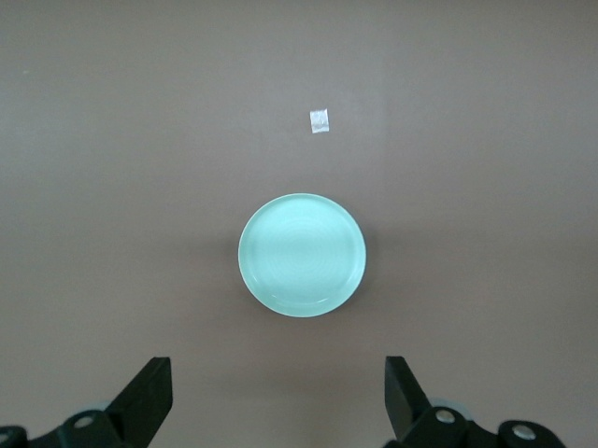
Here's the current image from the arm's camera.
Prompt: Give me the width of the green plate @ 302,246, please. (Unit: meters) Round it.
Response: Around 0.18 meters

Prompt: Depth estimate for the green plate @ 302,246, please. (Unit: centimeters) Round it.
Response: Around 54 centimeters

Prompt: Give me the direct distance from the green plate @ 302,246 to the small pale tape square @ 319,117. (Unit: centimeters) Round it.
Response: Around 19 centimeters

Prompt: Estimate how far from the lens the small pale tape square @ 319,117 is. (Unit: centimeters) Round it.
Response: Around 51 centimeters

